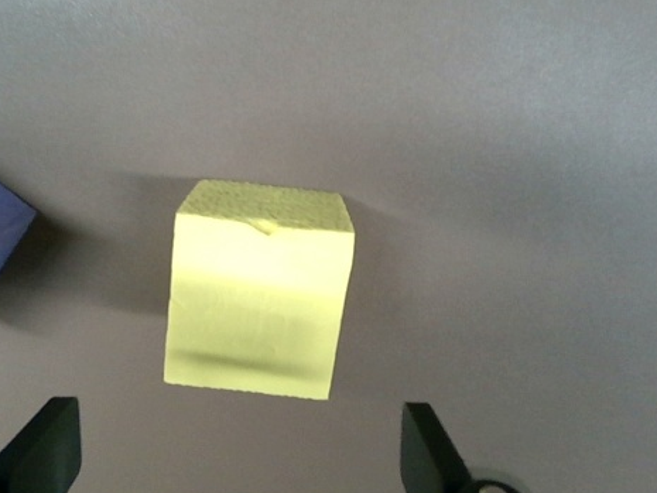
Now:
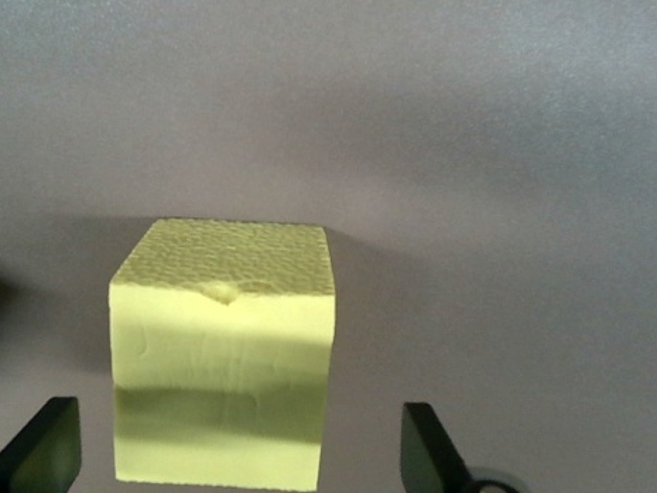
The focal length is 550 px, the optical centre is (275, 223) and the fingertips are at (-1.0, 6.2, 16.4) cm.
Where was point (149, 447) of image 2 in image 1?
[193, 355]
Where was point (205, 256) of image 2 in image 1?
[247, 203]
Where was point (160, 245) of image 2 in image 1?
[209, 194]
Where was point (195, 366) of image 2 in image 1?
[238, 285]
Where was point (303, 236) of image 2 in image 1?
[324, 198]
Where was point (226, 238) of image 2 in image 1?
[261, 194]
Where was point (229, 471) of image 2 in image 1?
[257, 378]
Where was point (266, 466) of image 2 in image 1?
[288, 376]
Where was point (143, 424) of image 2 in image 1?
[191, 334]
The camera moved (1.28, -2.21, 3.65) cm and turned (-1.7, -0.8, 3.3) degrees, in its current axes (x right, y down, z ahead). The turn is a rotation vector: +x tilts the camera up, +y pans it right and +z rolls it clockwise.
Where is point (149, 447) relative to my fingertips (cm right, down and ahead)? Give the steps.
In image 1: (193, 355)
Lens distortion: small
With the camera's turn undone = (193, 355) rotated by (1.7, 0.8, -3.3) degrees = (209, 342)
Parallax in y = 342 − 447 = -105 px
Pixels from centre = 342 − 223 = 119 px
Depth = (focal length × move down − pixels from centre × move ahead) / parallax = (550 × (-2.21) − 119 × 3.65) / (-105) = (-1215.5 − 434.35) / (-105) = -1649.85 / (-105) = 15.7 cm
Right of the camera = (x − centre x) × depth / focal length = (149 − 275) × 15.7 / 550 = -3.6 cm
Down from the camera = (y − centre y) × depth / focal length = (447 − 223) × 15.7 / 550 = 6.4 cm
From the fingertips = (right, down, depth) − fingertips = (-3.6, 6.4, 15.7) − (-1.0, 6.2, 16.4) = (-2.6, 0.2, -0.7) cm
Between the fingers? maybe
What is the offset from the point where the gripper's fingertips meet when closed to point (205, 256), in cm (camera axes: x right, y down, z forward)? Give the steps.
In image 1: (247, 203)
Lens distortion: small
With the camera's turn undone = (247, 203) rotated by (1.7, 0.8, -3.3) degrees = (253, 188)
Parallax in y = 188 − 256 = -68 px
Pixels from centre = 188 − 223 = -35 px
Depth = (focal length × move down − pixels from centre × move ahead) / parallax = (550 × (-2.21) − (-35) × 3.65) / (-68) = (-1215.5 − (-127.75)) / (-68) = -1087.75 / (-68) = 16.0 cm
Right of the camera = (x − centre x) × depth / focal length = (205 − 275) × 16.0 / 550 = -2.0 cm
Down from the camera = (y − centre y) × depth / focal length = (256 − 223) × 16.0 / 550 = 1.0 cm
From the fingertips = (right, down, depth) − fingertips = (-2.0, 1.0, 16.0) − (-1.0, 6.2, 16.4) = (-1.0, -5.2, -0.4) cm
Between the fingers? no
